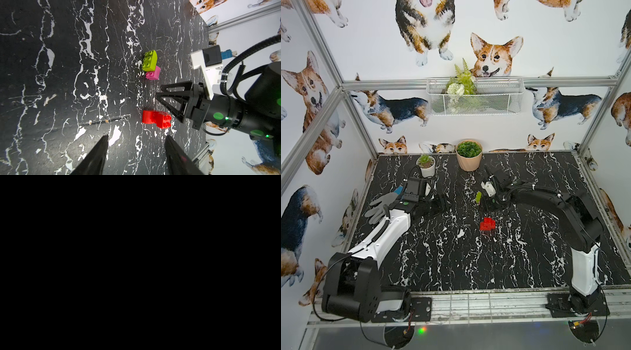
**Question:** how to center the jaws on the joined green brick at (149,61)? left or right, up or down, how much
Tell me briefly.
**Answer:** I'd say 3.1 cm right and 2.9 cm up.

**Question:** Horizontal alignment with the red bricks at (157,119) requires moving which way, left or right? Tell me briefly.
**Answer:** From what I can see, right.

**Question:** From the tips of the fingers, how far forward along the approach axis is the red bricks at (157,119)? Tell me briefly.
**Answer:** Estimated 13.1 cm.

